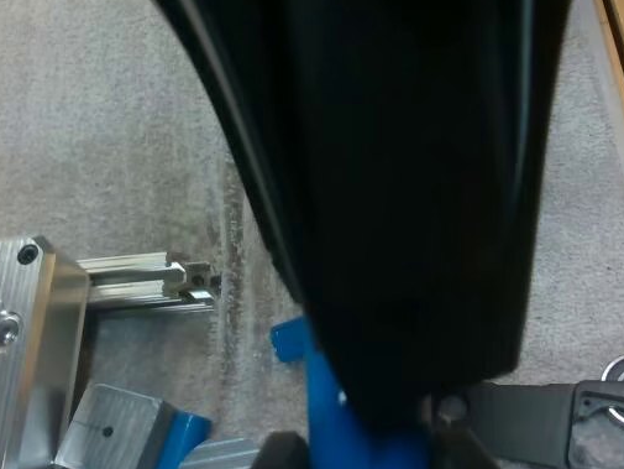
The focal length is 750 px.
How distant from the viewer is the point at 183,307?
1.253 ft

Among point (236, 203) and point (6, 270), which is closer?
point (6, 270)

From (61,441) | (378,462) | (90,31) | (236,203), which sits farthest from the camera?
(90,31)

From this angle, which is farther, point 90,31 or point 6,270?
point 90,31

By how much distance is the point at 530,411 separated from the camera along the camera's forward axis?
30.6cm

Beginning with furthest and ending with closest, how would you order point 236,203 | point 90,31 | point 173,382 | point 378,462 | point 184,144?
point 90,31
point 184,144
point 236,203
point 173,382
point 378,462

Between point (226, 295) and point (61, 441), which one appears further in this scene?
point (226, 295)

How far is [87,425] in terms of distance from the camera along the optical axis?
341mm

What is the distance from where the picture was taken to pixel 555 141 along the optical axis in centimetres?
37.1

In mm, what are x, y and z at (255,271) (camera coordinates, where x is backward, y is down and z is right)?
(-385, 19, -29)

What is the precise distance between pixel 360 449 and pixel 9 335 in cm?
28.6

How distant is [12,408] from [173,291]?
89mm

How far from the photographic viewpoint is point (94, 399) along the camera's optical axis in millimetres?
346

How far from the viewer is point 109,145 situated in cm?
44.8

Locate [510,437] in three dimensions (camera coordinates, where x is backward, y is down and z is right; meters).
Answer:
(-0.304, 0.083, 0.081)

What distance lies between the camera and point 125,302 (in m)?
0.38

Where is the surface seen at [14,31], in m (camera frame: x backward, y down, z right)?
(-0.514, -0.134, -0.197)

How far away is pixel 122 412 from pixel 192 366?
4.4cm

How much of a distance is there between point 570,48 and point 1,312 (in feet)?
1.01

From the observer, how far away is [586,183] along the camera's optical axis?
0.36 meters

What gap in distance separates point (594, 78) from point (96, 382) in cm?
29.4

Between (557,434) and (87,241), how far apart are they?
0.871 feet

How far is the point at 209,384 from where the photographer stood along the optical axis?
14.36 inches
